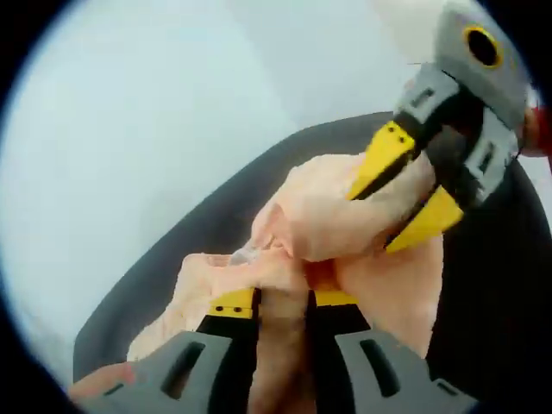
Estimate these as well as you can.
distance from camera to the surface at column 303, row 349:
0.074m
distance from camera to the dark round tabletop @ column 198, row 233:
0.313m
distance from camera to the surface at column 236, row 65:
0.511m
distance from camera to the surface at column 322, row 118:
0.669m
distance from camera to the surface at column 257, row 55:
0.567m
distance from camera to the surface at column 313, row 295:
0.093m
